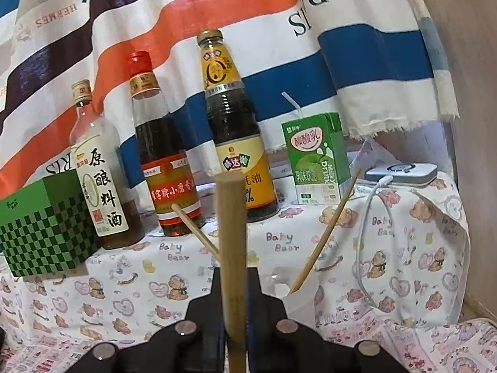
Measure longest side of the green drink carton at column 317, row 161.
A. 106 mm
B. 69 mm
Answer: A
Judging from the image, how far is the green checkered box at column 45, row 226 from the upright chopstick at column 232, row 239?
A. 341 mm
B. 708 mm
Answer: A
